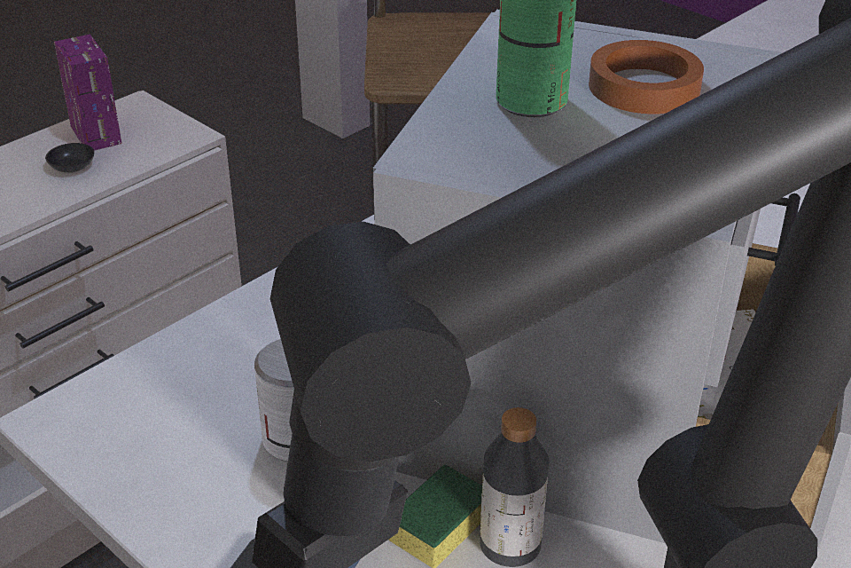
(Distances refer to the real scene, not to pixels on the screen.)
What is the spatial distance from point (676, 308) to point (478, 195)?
0.18 m

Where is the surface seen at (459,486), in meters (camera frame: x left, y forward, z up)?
(-0.033, 1.128, -0.193)

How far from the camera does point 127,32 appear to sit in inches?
151.81

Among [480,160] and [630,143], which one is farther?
[480,160]

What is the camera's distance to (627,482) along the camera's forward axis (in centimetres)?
109.1

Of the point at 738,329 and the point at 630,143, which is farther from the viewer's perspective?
the point at 738,329

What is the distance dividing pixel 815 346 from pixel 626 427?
320mm

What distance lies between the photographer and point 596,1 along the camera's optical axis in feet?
13.36

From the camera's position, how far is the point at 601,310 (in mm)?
989

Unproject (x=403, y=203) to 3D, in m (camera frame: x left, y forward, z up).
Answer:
(0.018, 0.996, 0.068)

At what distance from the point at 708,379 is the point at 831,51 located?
1.395 feet

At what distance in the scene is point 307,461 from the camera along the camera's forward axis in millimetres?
706

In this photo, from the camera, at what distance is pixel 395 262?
666 mm

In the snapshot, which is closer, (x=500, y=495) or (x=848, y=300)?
(x=848, y=300)

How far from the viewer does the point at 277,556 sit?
0.74 meters

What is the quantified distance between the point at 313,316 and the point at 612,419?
477mm

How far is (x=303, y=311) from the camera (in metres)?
0.66
